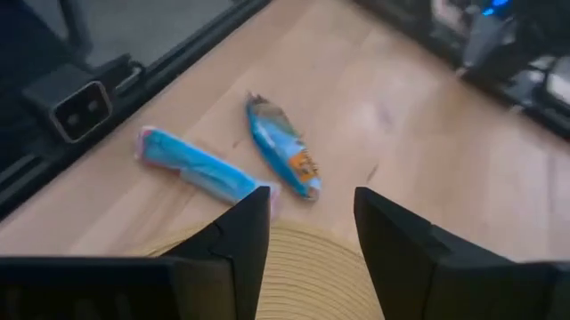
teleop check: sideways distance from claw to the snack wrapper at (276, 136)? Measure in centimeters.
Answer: left: 1.8 cm
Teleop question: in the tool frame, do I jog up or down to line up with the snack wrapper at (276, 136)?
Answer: down
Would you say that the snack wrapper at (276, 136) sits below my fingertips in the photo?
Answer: no
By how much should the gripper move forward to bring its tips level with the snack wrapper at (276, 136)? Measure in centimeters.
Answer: 17.4 cm
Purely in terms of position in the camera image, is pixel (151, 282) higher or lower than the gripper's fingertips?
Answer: lower
